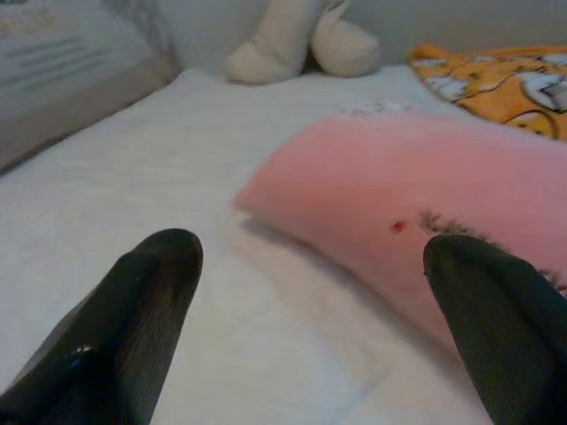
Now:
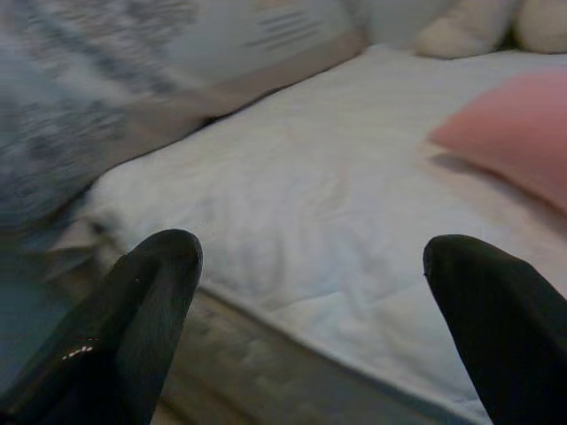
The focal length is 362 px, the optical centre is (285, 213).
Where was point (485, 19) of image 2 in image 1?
[286, 45]
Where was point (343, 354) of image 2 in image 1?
out of view
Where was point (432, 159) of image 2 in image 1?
[244, 227]
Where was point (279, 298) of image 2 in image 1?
out of view
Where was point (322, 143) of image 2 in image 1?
[107, 221]
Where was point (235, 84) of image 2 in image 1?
out of view
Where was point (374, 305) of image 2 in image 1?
out of view
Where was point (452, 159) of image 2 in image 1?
[265, 226]
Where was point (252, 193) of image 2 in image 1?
out of view
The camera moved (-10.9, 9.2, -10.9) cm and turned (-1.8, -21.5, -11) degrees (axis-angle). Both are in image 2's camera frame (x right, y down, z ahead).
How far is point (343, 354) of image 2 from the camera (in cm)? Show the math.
Match in image 1: out of view, so can't triangulate
Depth ~ 34.7 cm
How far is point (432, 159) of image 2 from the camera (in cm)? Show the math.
Match in image 1: (244, 227)
Lens distortion: small
Without the rotation = (244, 227) rotated by (1.8, 21.5, 11) degrees = (380, 221)
Parallax in y = 221 - 159 = 62 px
Pixels from centre = 221 - 213 = 8 px
Depth = (focal length * move down - pixels from centre * move ahead) / parallax = (362 * 9.2 - 8 * (-10.9)) / 62 = (3330.4 - (-87.2)) / 62 = 3417.6 / 62 = 55.1 cm
